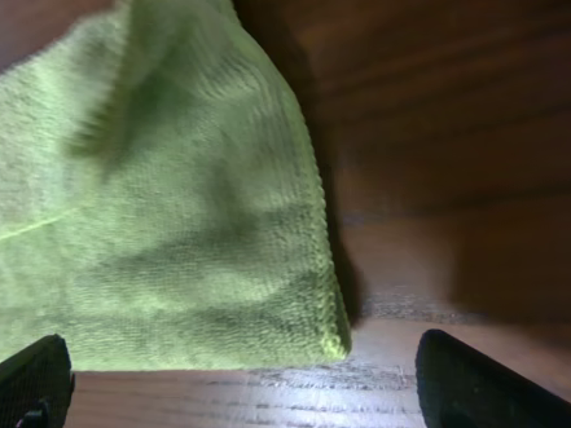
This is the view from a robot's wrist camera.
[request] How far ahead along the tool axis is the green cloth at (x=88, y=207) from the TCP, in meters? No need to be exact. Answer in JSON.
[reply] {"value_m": 0.06}
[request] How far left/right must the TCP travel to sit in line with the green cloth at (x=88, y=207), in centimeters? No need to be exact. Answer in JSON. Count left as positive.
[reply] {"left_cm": 5}
